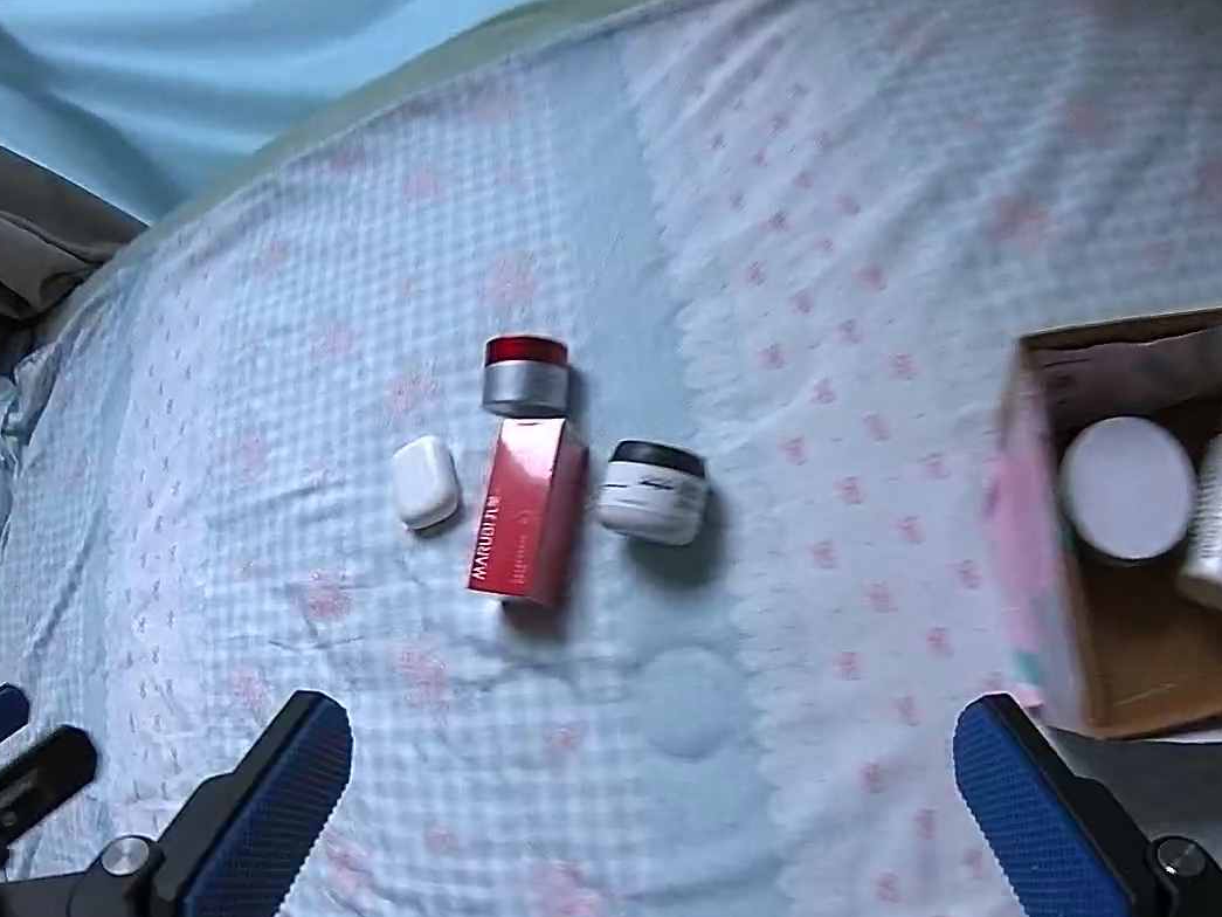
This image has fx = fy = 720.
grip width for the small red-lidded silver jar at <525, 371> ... 5.2 cm
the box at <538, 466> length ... 10.4 cm
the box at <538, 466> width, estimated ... 5.5 cm
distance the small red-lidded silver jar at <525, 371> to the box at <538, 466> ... 6.0 cm
